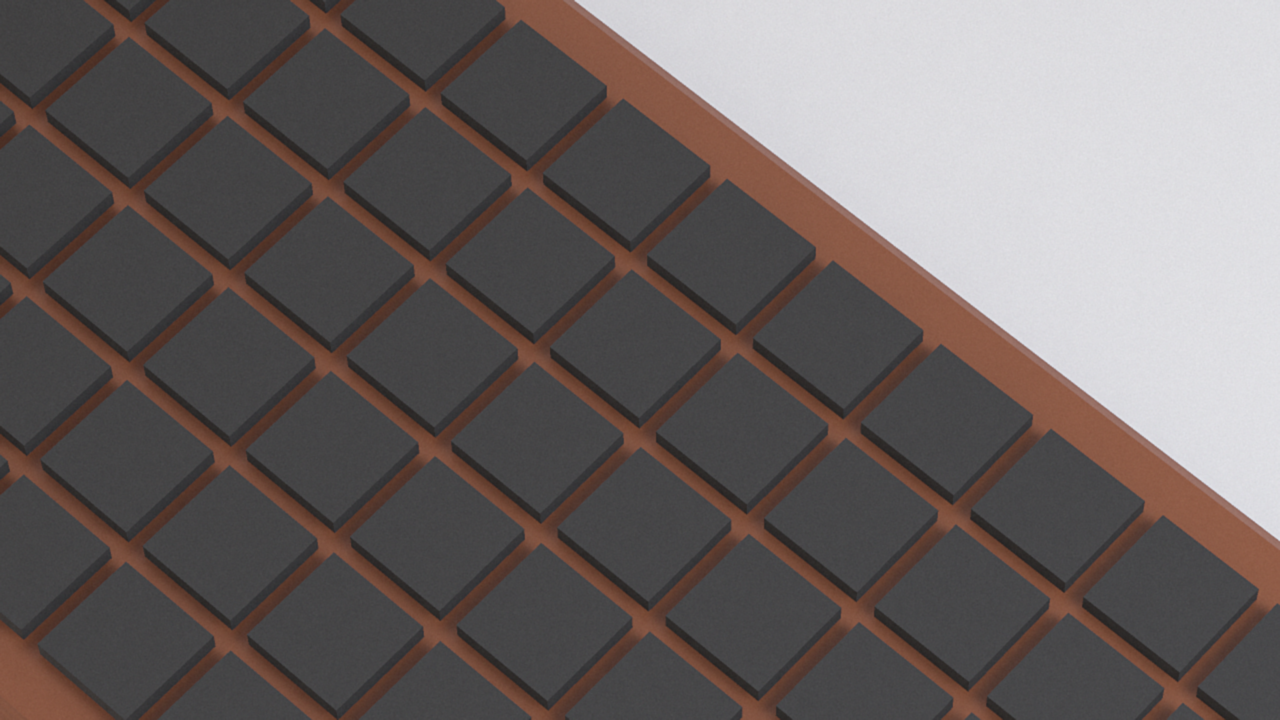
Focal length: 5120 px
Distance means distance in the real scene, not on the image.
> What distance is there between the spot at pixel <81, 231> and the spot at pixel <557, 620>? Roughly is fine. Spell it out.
Eighty-eight millimetres
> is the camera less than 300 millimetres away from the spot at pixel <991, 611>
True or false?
False
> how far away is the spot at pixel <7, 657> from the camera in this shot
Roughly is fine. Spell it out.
Six hundred fifty-nine millimetres
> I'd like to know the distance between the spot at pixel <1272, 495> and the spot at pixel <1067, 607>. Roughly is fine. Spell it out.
Forty millimetres
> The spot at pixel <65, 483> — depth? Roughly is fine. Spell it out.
Six hundred sixty-nine millimetres
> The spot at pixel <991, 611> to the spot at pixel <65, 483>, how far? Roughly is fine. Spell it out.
One hundred twenty-two millimetres
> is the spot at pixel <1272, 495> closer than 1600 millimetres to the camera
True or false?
True
